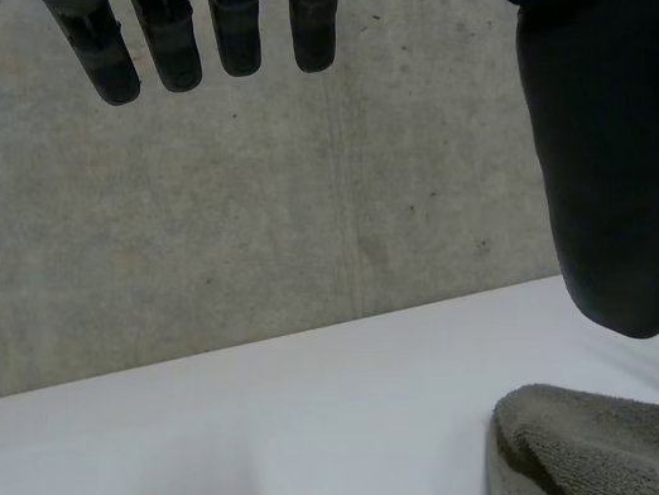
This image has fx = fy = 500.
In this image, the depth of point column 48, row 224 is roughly 62.8 centimeters.
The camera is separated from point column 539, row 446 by 33.9 centimeters.
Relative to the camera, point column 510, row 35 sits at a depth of 72.6 centimeters.
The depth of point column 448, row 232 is 76.1 centimeters.
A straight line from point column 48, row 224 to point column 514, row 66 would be 69.2 centimeters long.
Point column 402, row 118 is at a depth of 70.9 centimeters.
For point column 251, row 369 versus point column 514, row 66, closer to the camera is point column 251, row 369.
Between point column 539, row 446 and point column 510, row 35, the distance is 60.7 centimeters.
